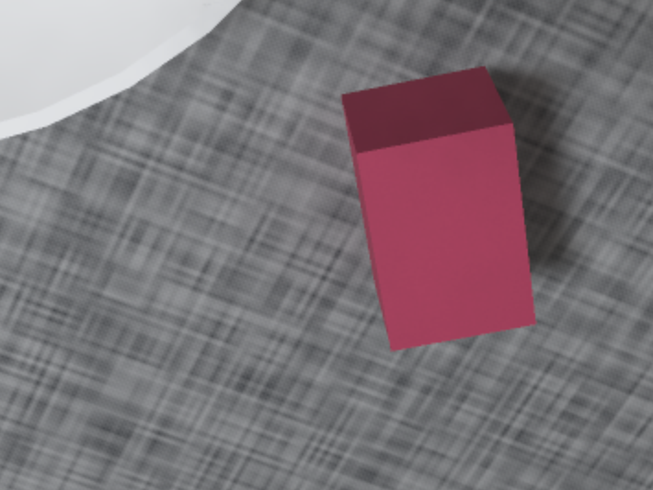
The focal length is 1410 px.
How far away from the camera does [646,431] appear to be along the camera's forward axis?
341 mm

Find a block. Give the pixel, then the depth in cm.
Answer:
(440, 207), 27.3 cm

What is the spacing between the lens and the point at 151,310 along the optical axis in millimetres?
309

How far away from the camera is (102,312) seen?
308 millimetres

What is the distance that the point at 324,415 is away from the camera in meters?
0.329

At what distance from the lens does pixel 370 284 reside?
1.022 feet

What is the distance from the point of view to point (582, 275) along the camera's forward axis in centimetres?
31.6
